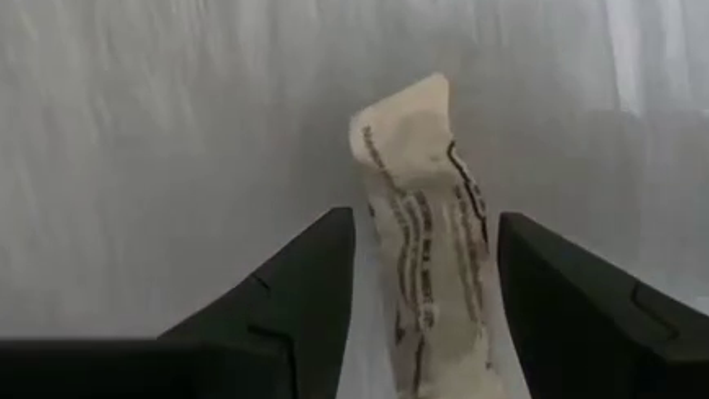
The hand-frame displacement from the fingertips to the pale tan twisted-wrapper candy at (412, 170) is 0.005 m to the left, 0.012 m up and 0.003 m forward.
